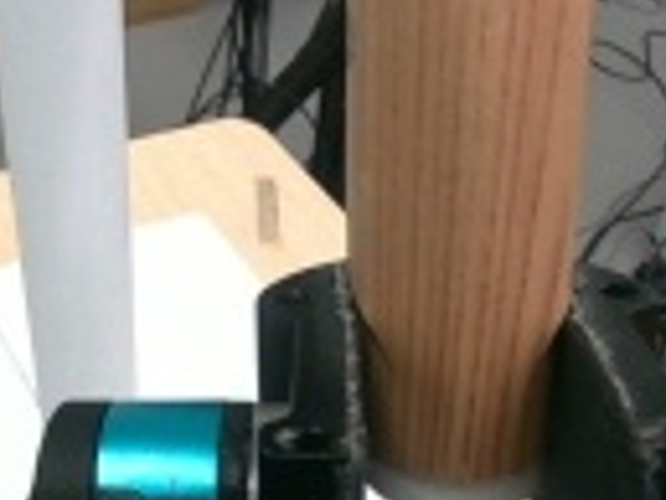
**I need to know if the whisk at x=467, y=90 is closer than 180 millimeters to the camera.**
yes

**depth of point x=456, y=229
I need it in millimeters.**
89 millimeters, roughly.

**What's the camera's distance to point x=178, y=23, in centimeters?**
Somewhere near 206.9 centimeters.

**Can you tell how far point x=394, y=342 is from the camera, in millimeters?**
It's 95 millimeters away.

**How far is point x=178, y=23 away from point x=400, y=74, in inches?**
80.4 inches

